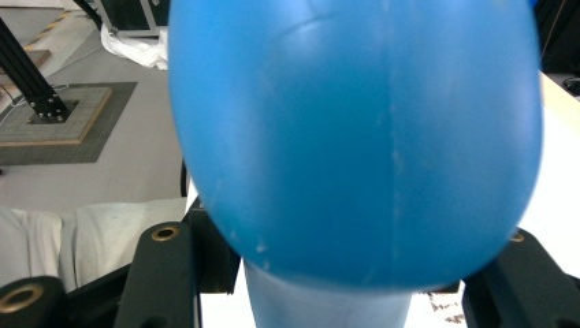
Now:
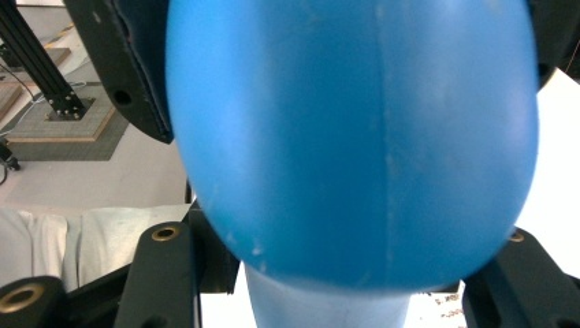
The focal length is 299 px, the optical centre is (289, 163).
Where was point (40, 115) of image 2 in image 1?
[21, 118]
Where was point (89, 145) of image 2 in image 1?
[74, 147]
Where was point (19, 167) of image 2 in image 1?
[2, 172]
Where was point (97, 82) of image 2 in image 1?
[81, 84]
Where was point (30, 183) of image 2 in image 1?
[14, 188]
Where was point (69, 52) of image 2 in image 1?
[49, 54]
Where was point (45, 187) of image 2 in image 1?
[31, 191]
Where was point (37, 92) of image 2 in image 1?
[18, 95]
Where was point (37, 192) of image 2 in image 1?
[22, 196]
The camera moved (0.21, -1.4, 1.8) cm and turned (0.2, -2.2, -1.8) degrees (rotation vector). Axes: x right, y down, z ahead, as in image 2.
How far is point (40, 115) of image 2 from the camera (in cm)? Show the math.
In image 1: (21, 118)
Lens distortion: small
Without the rotation = (21, 118) rotated by (-0.2, 2.2, 1.8) degrees = (43, 113)
Parallax in x = 43 - 40 = 3 px, too small to triangulate
Depth ≈ 145.9 cm
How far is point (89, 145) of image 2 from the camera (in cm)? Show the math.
In image 1: (74, 147)
Lens distortion: small
Without the rotation = (74, 147) rotated by (-0.2, 2.2, 1.8) degrees = (92, 142)
Parallax in x = 92 - 89 = 3 px, too small to triangulate
Depth ≈ 134.6 cm
